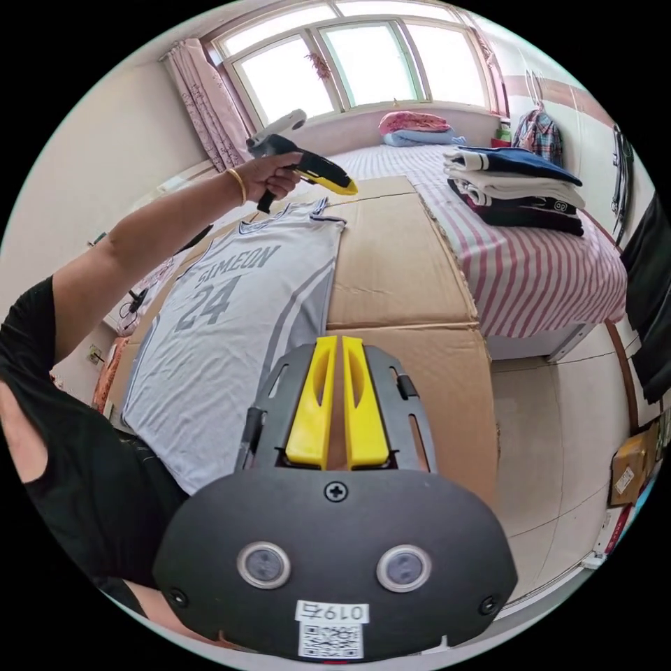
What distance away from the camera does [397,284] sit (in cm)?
27.2

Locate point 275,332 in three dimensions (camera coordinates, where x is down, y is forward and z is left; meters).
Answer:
(-0.014, 0.285, 0.092)

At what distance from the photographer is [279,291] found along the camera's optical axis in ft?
1.107

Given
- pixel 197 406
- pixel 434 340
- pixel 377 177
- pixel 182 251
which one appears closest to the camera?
pixel 434 340

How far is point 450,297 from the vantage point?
9.23 inches

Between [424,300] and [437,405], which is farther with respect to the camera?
[424,300]

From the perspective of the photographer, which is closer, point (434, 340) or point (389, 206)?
point (434, 340)

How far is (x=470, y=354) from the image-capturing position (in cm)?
19.4

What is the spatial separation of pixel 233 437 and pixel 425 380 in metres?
0.246

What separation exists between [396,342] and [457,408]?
0.330 feet

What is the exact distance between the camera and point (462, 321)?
214mm

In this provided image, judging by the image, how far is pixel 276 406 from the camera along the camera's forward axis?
0.074 metres

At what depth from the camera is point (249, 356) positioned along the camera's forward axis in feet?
0.910

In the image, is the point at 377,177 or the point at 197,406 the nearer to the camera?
the point at 197,406

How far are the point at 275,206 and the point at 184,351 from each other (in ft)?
2.264

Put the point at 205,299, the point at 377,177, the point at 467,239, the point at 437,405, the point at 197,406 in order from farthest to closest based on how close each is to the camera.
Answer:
the point at 377,177 > the point at 205,299 > the point at 467,239 > the point at 197,406 > the point at 437,405

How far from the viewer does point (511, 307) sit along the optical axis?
34.7 cm

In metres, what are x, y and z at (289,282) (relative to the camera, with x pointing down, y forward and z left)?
(-0.109, 0.342, 0.087)

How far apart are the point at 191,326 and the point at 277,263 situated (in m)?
0.247

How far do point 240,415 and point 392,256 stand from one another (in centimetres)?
33.8

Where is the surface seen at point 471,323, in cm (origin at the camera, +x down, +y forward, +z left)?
(-2.2, 20.8, -16.4)

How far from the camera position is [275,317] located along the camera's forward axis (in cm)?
30.2

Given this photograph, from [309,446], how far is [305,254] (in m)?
0.386
